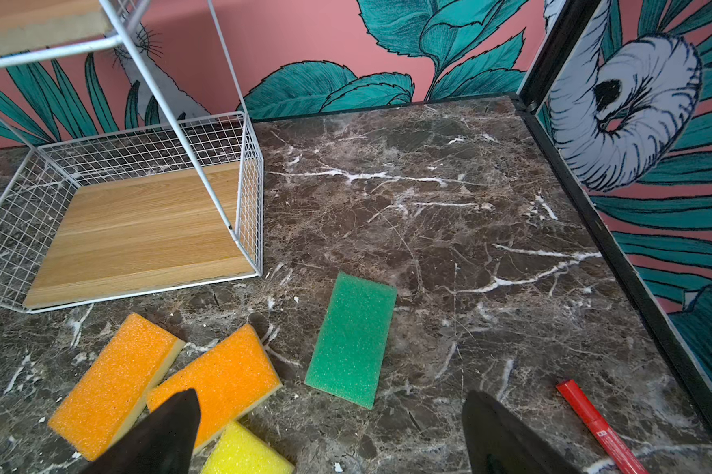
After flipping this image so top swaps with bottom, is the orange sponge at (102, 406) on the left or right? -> left
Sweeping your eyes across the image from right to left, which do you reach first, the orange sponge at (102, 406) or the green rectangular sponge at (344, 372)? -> the green rectangular sponge
